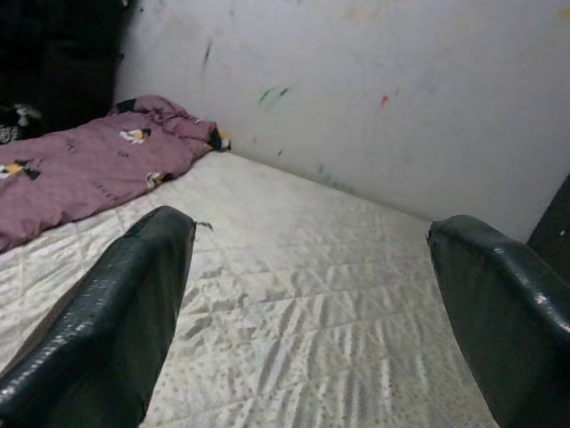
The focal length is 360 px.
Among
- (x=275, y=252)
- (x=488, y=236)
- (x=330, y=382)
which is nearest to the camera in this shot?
(x=488, y=236)

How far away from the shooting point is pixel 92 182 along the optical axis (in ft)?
3.047

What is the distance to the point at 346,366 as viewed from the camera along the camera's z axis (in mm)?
629

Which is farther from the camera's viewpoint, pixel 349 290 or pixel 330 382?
pixel 349 290

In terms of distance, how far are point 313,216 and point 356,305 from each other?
41.8 centimetres

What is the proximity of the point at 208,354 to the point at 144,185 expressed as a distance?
1.937 ft

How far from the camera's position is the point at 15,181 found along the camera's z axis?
836 millimetres

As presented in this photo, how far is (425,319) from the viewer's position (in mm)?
824

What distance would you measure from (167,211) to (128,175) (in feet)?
3.331

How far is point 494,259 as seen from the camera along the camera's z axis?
0.073 metres

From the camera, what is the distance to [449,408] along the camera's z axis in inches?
24.07

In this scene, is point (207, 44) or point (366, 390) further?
point (207, 44)

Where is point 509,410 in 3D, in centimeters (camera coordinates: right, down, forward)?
(4.4, 3.9, 7.0)

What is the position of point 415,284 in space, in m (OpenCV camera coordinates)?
(0.344, 0.197, 0.951)

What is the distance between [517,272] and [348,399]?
581 mm

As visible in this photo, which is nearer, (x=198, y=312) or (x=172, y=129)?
(x=198, y=312)

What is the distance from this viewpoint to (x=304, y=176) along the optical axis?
1502mm

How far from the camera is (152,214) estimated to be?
0.295 feet

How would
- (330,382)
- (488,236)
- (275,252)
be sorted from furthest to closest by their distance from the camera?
(275,252) → (330,382) → (488,236)

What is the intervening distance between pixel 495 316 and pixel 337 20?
140.3cm

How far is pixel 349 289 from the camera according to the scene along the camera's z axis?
33.33 inches

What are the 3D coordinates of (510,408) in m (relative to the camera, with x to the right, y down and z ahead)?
(0.044, 0.038, 0.070)

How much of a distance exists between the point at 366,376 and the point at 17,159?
99.0cm
